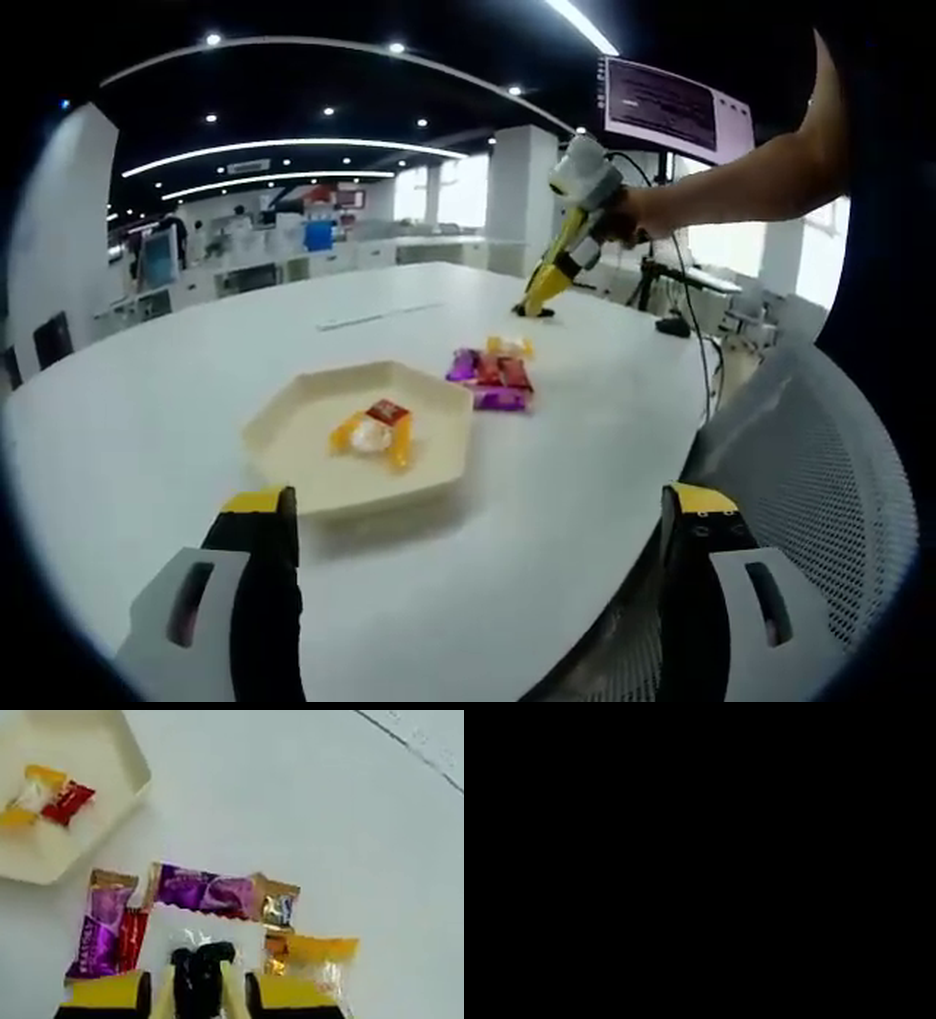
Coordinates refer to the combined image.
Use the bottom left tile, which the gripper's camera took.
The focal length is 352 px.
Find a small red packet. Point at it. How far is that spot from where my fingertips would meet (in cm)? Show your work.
Where the fingertips would meet: at (231, 961), depth ≈ 12.8 cm
Small red packet: at (69, 804), depth ≈ 28.1 cm
Forward = object depth − fingertip depth = 28.1 − 12.8 = 15.3 cm
Right of the fingertips ≈ -12.3 cm
Down from the fingertips ≈ -6.7 cm
Total distance = √(forward² + right² + down²) = √(15.3² + (-12.3)² + (-6.7)²) = 20.7 cm
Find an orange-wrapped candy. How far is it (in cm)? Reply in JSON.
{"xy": [26, 804], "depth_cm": 27.3}
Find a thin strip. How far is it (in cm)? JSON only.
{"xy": [424, 745], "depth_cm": 34.8}
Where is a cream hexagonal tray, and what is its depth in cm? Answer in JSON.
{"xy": [111, 736], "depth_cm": 33.3}
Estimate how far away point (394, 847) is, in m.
0.272
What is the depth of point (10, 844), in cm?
26.6
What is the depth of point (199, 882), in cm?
23.9
